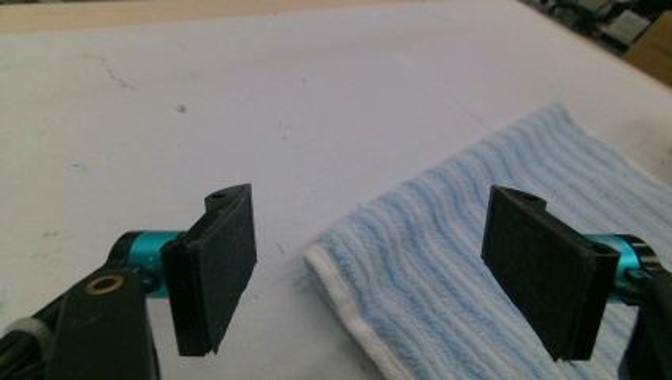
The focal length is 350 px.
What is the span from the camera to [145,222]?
0.143 meters

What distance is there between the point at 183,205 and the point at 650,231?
28.7cm

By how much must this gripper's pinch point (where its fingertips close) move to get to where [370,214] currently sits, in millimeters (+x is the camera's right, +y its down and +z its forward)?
(6, 4, 44)

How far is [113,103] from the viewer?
181 mm

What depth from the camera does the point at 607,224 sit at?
22.0 centimetres

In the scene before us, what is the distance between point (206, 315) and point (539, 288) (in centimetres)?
7.3

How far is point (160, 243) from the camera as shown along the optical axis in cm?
7.6

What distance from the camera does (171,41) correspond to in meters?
0.229

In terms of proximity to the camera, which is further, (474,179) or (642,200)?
(642,200)

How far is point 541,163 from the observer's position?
245 mm

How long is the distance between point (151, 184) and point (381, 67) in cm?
19.8

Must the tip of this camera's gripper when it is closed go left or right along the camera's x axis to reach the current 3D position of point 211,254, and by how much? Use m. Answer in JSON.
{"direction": "left", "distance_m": 0.036}

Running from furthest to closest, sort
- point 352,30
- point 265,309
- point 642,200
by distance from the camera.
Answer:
point 352,30 → point 642,200 → point 265,309

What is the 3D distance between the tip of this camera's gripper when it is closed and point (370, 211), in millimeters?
47

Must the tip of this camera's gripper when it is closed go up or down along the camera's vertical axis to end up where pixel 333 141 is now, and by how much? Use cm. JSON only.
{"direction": "up", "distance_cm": 3.6}

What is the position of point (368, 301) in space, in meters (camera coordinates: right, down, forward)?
(0.014, 0.047, 0.145)

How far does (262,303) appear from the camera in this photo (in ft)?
0.440

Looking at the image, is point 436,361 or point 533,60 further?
point 533,60

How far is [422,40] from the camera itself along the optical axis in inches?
13.09

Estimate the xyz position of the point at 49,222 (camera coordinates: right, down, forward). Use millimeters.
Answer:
(-112, 13, 133)

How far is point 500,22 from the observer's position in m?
0.426

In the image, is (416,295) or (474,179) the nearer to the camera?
(416,295)

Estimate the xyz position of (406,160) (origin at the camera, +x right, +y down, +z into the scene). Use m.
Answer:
(0.043, -0.018, 0.212)

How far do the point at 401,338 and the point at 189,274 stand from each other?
0.100m

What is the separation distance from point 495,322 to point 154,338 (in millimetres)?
139

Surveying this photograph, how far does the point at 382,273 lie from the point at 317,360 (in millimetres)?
47

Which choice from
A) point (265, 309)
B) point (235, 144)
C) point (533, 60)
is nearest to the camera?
point (265, 309)
